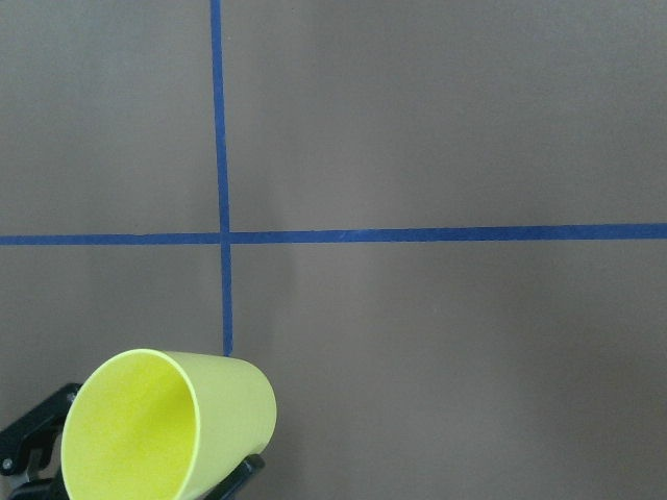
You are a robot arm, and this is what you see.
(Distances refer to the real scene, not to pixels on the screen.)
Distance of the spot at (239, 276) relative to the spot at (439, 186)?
around 18.7 cm
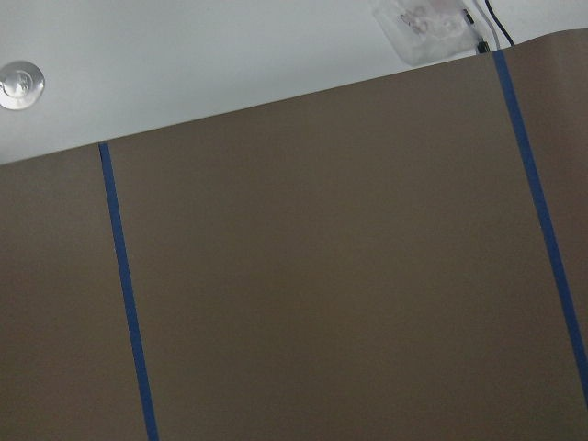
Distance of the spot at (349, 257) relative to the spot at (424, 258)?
around 7.1 cm
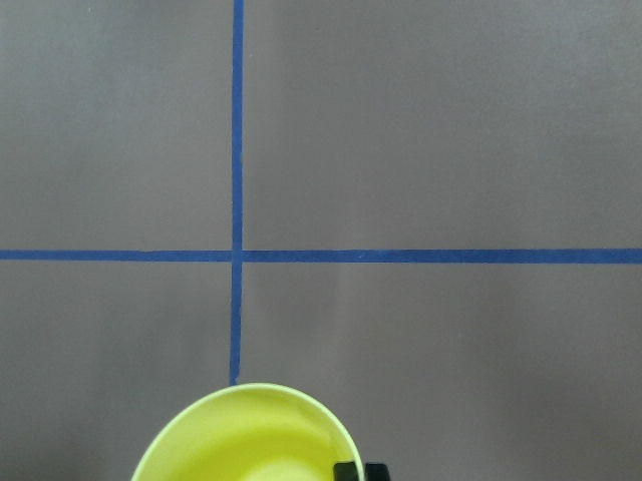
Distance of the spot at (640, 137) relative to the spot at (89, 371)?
around 49.6 cm
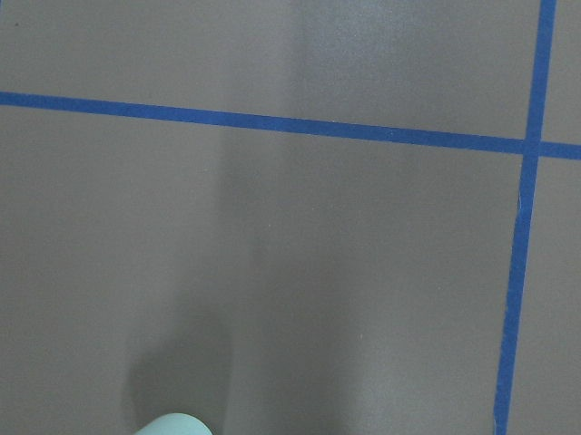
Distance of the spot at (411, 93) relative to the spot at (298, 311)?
around 17.0 cm
